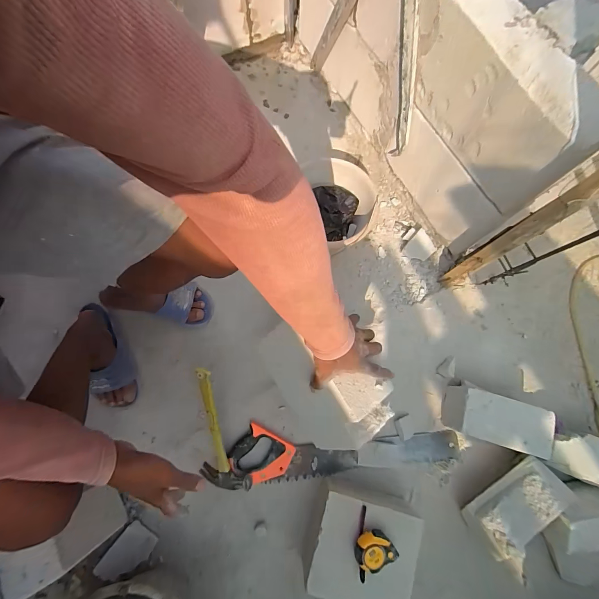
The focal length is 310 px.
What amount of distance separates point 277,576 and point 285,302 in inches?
26.73

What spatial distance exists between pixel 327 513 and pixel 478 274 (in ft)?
2.196

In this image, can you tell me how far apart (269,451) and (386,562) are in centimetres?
29.8

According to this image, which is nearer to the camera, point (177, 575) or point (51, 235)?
point (51, 235)

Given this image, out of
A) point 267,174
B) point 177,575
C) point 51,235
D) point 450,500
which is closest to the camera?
point 267,174

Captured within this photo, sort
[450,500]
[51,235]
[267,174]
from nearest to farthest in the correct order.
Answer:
[267,174], [51,235], [450,500]

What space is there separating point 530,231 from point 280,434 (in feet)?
2.146

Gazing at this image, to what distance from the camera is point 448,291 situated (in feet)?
2.703

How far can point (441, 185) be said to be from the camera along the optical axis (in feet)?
2.419

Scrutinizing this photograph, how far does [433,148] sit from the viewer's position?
2.312 ft

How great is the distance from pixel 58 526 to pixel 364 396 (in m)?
0.443

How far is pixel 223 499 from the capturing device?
0.685 m

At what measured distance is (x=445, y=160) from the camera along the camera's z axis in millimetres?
690

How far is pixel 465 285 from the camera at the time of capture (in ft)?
2.682

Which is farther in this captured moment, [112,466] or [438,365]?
[438,365]

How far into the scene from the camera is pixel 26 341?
689 millimetres

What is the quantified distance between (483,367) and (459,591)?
19.57 inches

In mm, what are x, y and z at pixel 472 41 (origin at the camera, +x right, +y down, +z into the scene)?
(288, -430, 513)

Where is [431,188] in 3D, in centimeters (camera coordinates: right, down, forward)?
(33.1, -27.9, 77.2)

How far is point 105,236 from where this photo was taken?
38.9cm

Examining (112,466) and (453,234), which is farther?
(453,234)

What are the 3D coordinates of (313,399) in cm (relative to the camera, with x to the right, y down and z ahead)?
(3.4, 24.1, 74.0)

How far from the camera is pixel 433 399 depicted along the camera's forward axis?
75.0 centimetres
